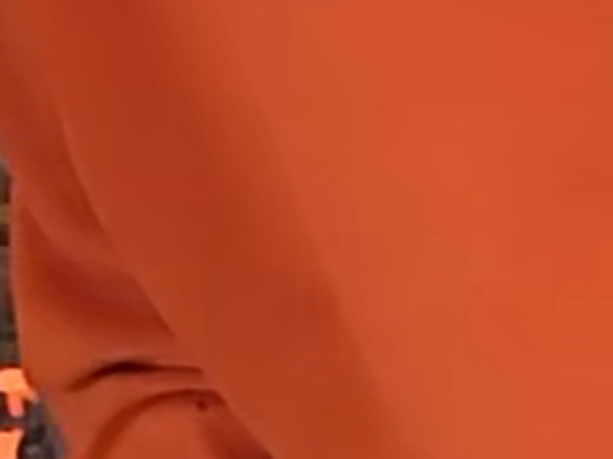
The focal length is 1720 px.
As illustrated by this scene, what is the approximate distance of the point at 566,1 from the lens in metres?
0.187

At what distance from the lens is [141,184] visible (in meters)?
0.327

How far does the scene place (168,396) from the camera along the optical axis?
0.426 m

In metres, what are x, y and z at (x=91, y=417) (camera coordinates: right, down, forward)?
(-0.055, 0.048, 0.441)

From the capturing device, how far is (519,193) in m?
0.211

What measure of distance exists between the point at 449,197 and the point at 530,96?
29 millimetres

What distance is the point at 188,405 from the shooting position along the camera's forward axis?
0.424m

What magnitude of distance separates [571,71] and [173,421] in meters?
0.251

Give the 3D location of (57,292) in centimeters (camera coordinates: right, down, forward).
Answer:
(-6.3, 1.6, 43.5)

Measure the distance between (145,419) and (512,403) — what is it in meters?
0.202

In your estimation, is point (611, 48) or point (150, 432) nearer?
point (611, 48)

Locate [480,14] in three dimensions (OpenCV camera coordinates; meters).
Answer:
(0.020, -0.025, 0.200)

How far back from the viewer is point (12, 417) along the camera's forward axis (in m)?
1.567

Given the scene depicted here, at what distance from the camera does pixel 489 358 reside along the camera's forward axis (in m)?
0.238

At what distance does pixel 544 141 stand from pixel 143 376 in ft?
0.794

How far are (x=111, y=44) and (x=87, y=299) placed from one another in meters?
0.128

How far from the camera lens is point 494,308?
0.750ft

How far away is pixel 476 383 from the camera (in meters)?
0.247
